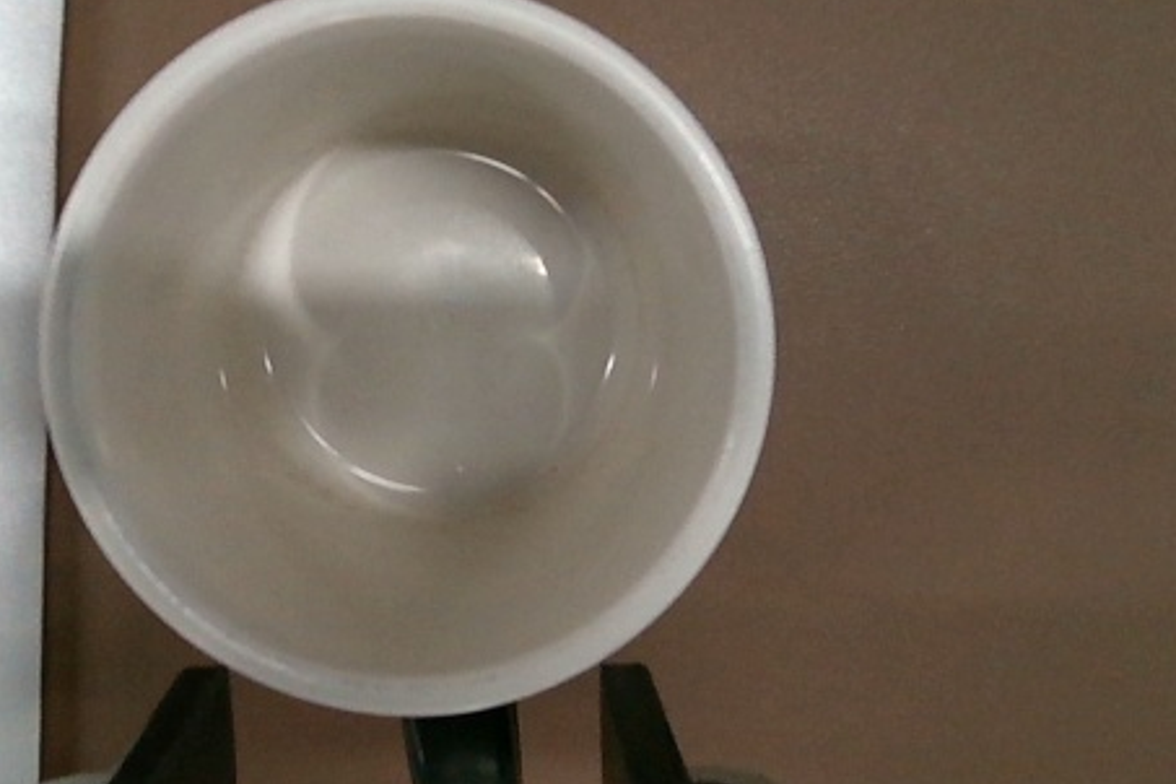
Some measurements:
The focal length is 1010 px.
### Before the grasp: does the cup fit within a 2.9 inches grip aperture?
No

